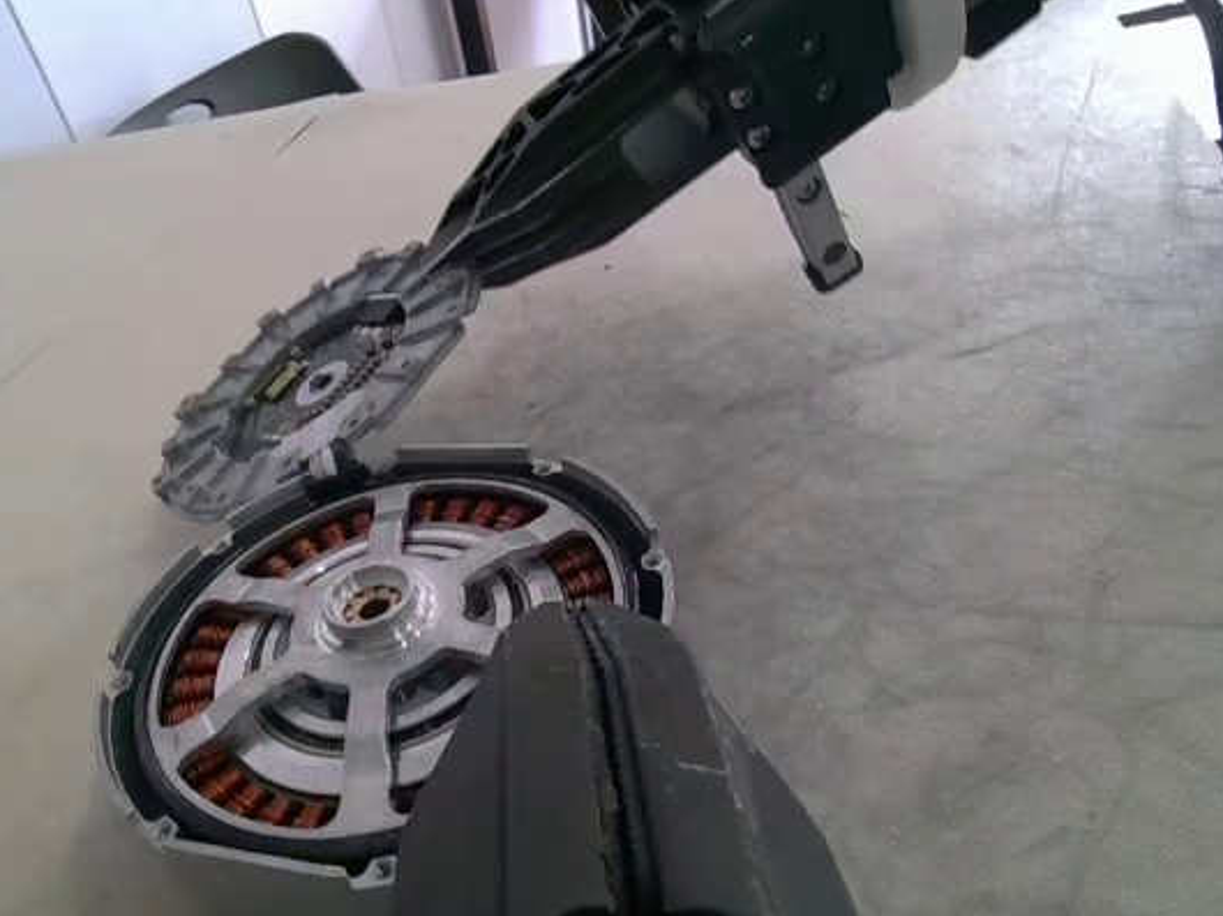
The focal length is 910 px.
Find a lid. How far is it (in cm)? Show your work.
Location: (326, 374)
Opposite edges: (182, 512), (424, 271)
Size in the image = sqrt((424 - 182)^2 + (512 - 271)^2) = 342 px
Actual size ≈ 7.8 cm
Distance from the camera = focal length * actual size / size in the image = 910 * 7.8 / 342 = 20.8 cm
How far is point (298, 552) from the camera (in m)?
0.17
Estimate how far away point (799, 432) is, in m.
0.22
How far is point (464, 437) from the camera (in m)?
0.24
